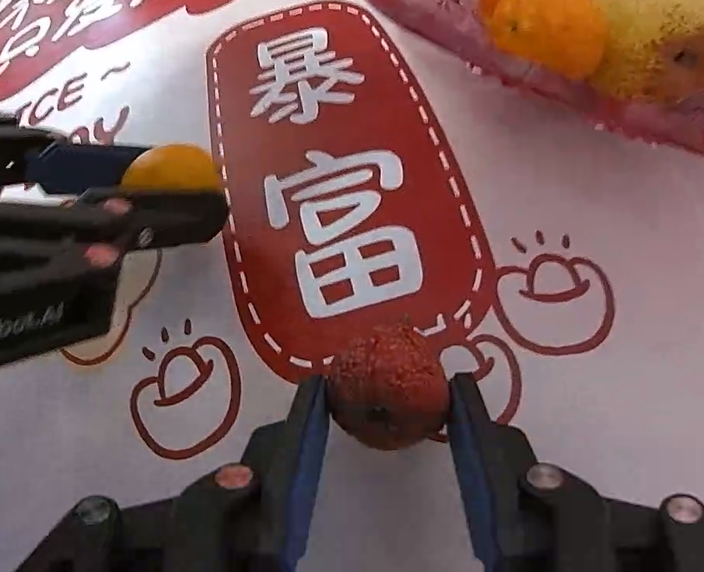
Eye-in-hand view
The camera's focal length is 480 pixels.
> Tell me the distance from the viewpoint to the spot at (667, 531).
I'd say 0.059m.
> Of the two, the spot at (518, 301) and the spot at (346, 97), which is closest to the camera?
Should be the spot at (518, 301).
> In three-dimensional space, how far apart are the spot at (624, 266) and the spot at (346, 97)?
Approximately 0.136m.
> Less than 0.1m between the lens and the spot at (364, 58)? Write 1 for yes and 0 for no.
0
> Guess how far the spot at (624, 266) is from the lens.
It's roughly 0.150m from the lens.
